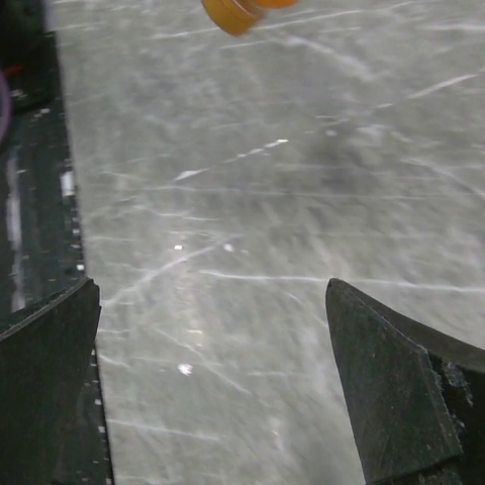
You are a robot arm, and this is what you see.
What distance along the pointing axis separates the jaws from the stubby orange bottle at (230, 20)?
I'd say 6.4 in.

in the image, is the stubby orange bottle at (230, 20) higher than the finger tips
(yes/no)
Yes.

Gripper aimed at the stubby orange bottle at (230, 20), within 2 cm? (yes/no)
no

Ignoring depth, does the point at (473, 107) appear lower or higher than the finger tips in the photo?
The point at (473, 107) is higher in the photo.

